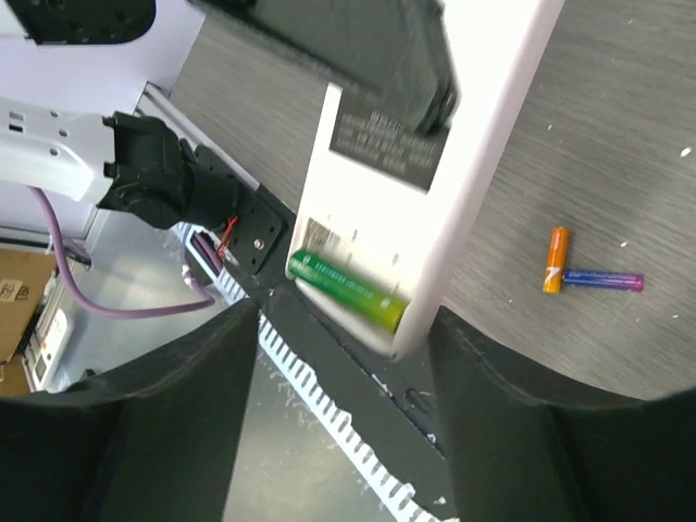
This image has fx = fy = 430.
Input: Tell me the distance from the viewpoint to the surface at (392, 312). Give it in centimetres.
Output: About 11.7 centimetres from the camera.
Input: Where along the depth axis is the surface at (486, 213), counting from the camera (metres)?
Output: Close to 0.313 metres.
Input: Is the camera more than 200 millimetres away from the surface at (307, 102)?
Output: Yes
